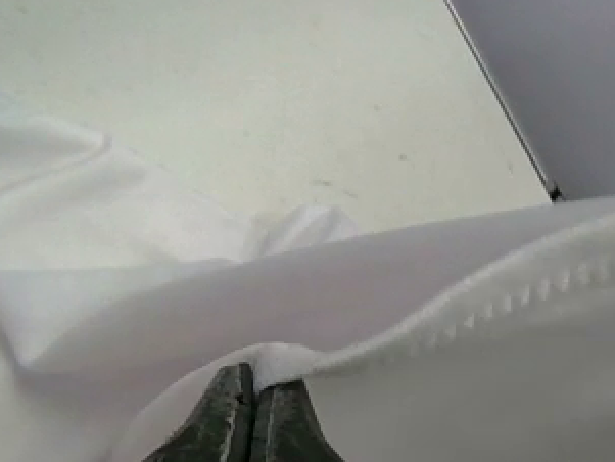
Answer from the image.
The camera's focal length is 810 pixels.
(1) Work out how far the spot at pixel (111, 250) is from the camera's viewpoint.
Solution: I'd say 14.8 inches.
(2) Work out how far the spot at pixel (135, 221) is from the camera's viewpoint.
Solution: I'd say 15.3 inches.
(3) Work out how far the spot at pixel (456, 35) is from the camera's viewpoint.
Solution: I'd say 25.6 inches.
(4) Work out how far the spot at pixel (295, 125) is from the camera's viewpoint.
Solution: I'd say 19.2 inches.
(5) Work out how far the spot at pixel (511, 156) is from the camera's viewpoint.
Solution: I'd say 25.4 inches.
